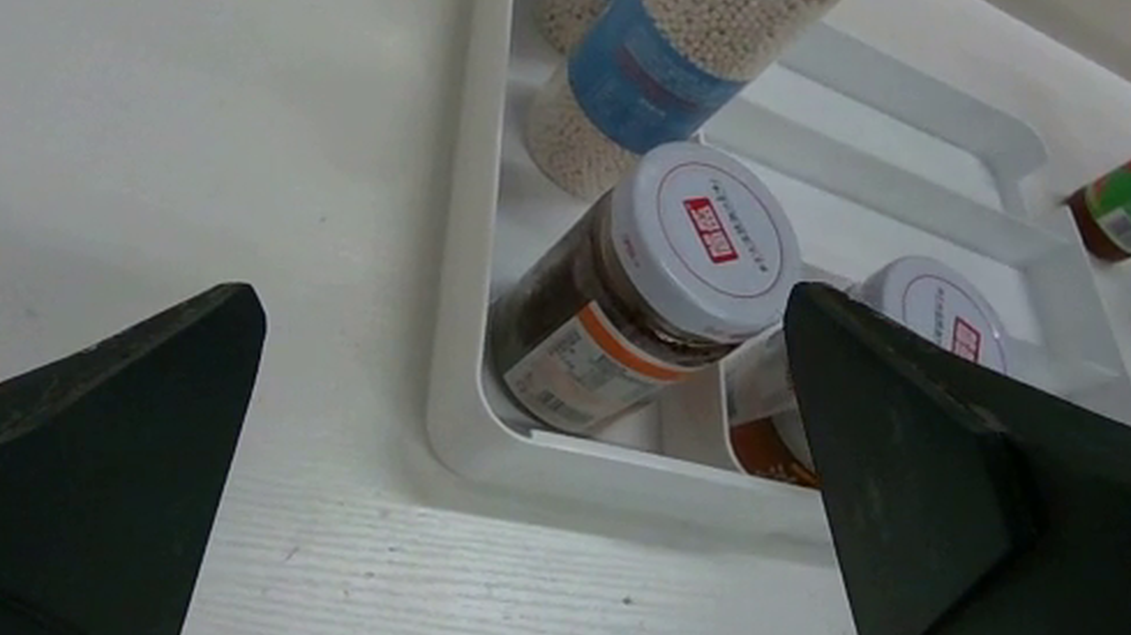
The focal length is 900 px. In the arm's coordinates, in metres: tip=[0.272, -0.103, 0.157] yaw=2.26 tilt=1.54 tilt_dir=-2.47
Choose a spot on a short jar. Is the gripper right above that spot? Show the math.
Short jar: pixel (709, 243)
Where the gripper would land: (276, 541)
Offset right in the picture ≈ 0.083 m
Offset up in the picture ≈ 0.068 m
Picture right, in the arm's axes = (cos(yaw), sin(yaw)) = (cos(2.26), sin(2.26)) = (-0.636, 0.772)
Picture up, in the arm's axes = (-sin(yaw), cos(yaw)) = (-0.772, -0.636)
Move = offset right * picture right + offset up * picture up = 0.083 * (-0.636, 0.772) + 0.068 * (-0.772, -0.636) = (-0.105, 0.021) m
Target = tip + move = (0.272, -0.103) + (-0.105, 0.021) = (0.167, -0.082) m
Length of the move = sqrt((-0.105)^2 + 0.021^2) = 0.107 m
Lined up (within 0.02 m)? 0.107 >= 0.02, so no
